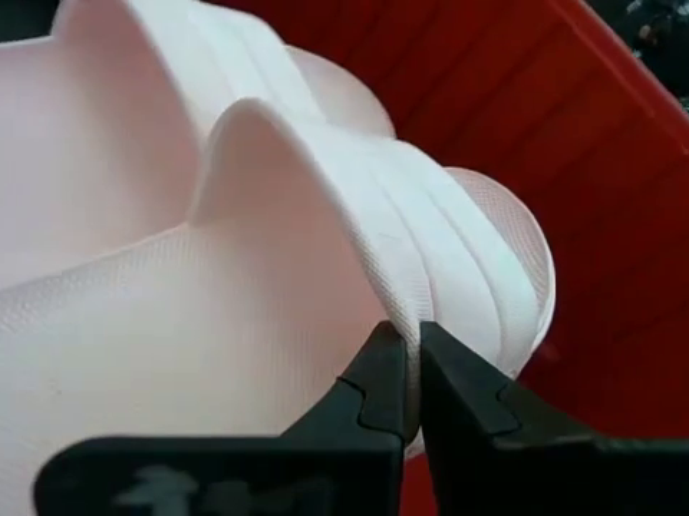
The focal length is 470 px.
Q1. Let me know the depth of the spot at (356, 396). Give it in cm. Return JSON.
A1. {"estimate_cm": 6.7}

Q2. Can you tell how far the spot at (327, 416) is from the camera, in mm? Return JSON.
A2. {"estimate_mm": 62}

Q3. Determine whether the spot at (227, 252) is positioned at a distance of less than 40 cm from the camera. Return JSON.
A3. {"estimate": true}

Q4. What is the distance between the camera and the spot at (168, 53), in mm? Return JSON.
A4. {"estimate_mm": 173}

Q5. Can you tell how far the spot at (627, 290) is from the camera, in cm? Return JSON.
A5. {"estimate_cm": 25.1}

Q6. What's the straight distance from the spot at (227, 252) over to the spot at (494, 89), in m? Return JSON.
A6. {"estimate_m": 0.193}

